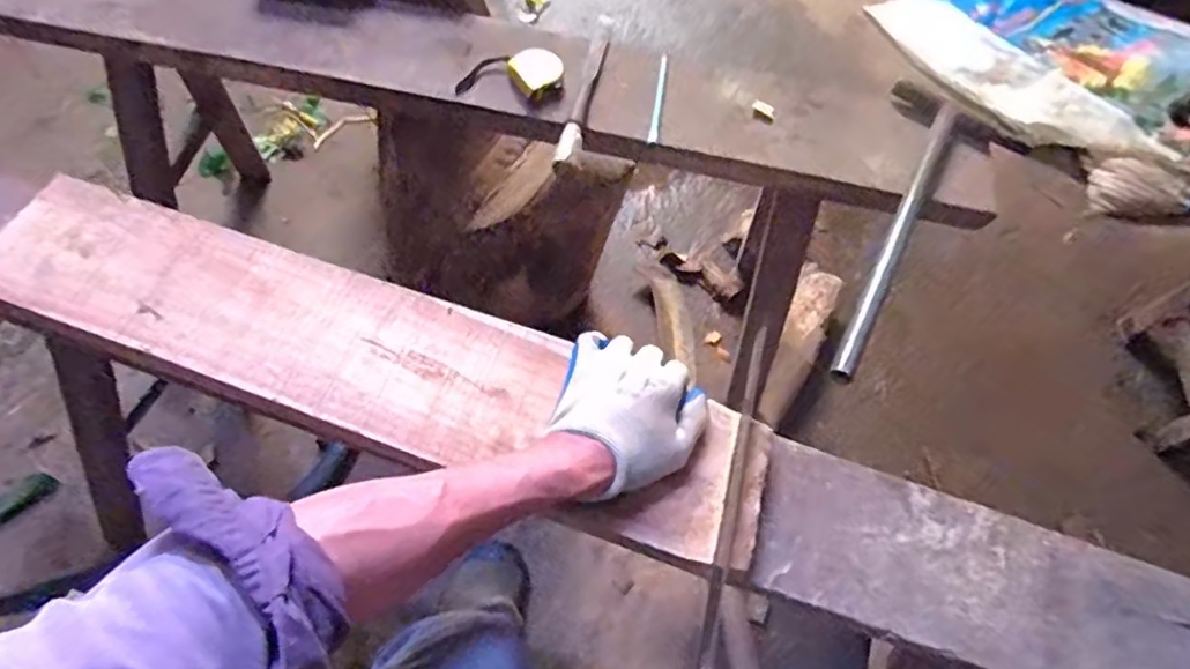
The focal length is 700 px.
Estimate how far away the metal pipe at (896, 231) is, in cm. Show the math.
Opposite edges: (954, 108), (837, 378)
Physical size ≈ 30.2 cm
Apparent size = √((954 - 837)² + (378 - 108)²) = 294 px
Distance from the camera = focal length · physical size / apparent size = 700 · 30.2 / 294 = 71.9 cm
